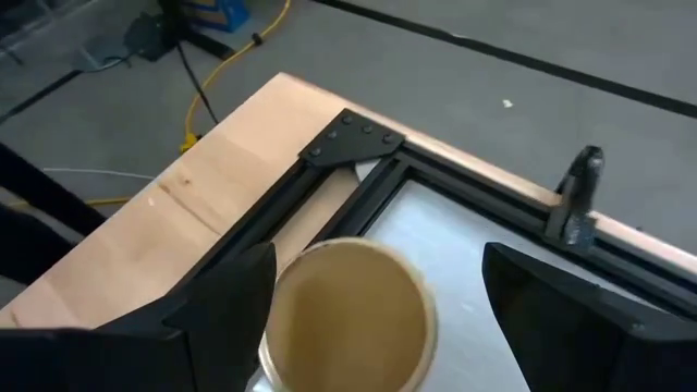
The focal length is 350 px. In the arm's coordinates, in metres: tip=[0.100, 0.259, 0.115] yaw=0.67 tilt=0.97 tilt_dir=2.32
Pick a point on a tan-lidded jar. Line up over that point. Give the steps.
Tan-lidded jar: at (347, 317)
Where the gripper would land: (385, 276)
Gap right in the picture ≈ -0.014 m
Gap up in the picture ≈ -0.012 m
Picture right, in the arm's axes = (cos(yaw), sin(yaw)) = (cos(0.67), sin(0.67)) = (0.784, 0.621)
Picture up, in the arm's axes = (-sin(yaw), cos(yaw)) = (-0.621, 0.784)
Move = gap right × picture right + gap up × picture up = -0.014 × (0.784, 0.621) + (-0.012) × (-0.621, 0.784) = (-0.004, -0.018) m
Goal = tip + move = (0.100, 0.259) + (-0.004, -0.018) = (0.096, 0.241) m
Distance to move = √((-0.004)² + (-0.018)²) = 0.018 m
Already lined up (within 0.02 m)? 0.018 < 0.02, so yes
